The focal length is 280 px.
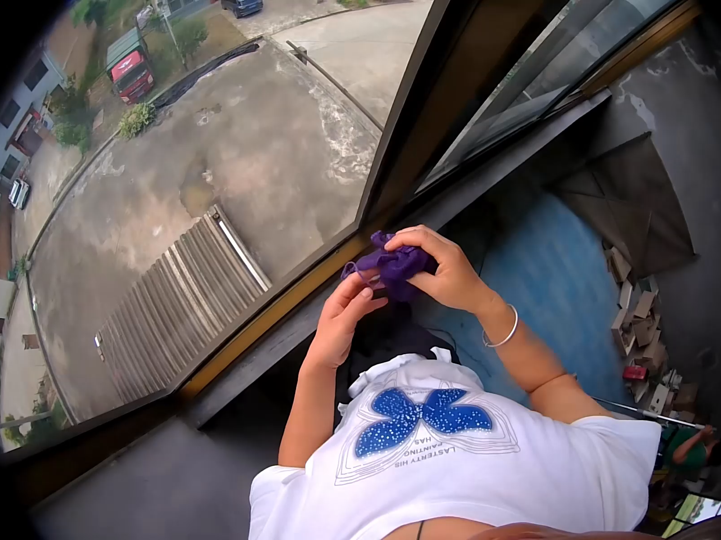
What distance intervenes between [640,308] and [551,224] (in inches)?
55.78

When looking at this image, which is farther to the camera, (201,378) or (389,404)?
(201,378)

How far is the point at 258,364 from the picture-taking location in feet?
2.119

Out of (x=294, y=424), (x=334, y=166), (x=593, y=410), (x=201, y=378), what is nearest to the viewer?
(x=593, y=410)

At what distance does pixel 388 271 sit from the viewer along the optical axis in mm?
326

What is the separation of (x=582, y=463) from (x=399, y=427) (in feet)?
0.632

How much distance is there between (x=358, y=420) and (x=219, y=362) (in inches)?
18.42

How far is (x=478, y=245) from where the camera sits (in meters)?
1.530

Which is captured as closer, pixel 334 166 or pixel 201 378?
pixel 201 378

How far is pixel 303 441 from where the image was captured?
329mm

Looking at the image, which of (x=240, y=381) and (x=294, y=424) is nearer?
(x=294, y=424)

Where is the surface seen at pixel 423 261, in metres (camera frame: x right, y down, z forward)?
(0.072, -0.010, 0.314)

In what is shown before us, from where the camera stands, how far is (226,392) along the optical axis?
0.613 metres

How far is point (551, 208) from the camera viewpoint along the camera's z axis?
1.696 m

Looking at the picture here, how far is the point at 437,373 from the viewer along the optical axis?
0.403m

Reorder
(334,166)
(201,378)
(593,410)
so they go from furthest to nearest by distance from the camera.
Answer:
(334,166)
(201,378)
(593,410)

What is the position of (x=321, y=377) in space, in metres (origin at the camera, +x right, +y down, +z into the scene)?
(-0.052, 0.138, 0.337)

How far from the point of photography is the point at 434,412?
0.877ft

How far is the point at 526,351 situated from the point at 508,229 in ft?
4.822

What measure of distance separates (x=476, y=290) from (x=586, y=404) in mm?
210

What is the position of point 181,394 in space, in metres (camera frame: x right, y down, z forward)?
(-0.479, 0.314, 0.564)

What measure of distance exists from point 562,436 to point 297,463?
341 millimetres

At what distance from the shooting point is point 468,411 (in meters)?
0.250
